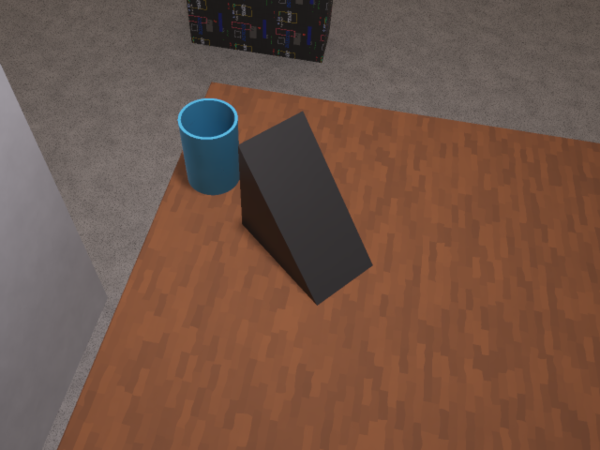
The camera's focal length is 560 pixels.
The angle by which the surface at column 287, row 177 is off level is 44°.
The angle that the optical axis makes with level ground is 53°.
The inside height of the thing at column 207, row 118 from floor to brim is 9 centimeters.
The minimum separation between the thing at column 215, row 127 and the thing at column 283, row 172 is 5 centimeters.
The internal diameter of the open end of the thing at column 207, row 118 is 6 centimeters.
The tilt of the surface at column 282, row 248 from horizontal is 90°.
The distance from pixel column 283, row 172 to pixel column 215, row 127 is 14 centimeters.
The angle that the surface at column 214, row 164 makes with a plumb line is 0°.
